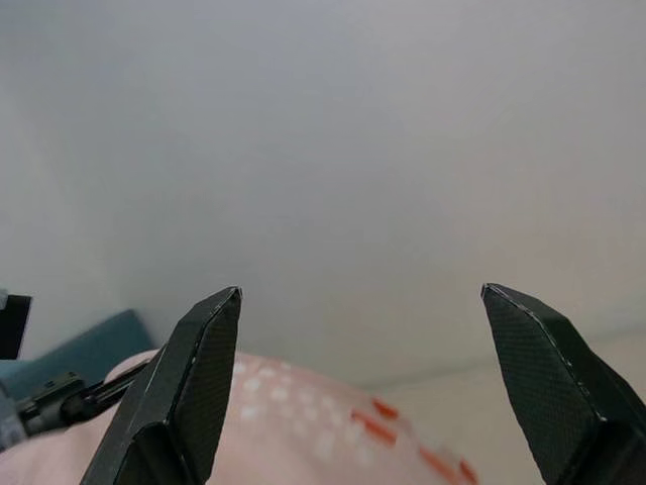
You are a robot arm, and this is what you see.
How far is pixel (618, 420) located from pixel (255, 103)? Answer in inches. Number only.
33.9
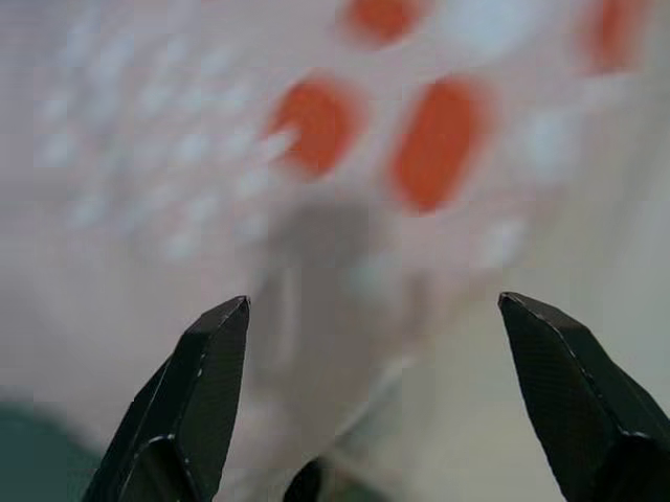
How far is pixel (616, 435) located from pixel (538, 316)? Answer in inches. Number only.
1.2
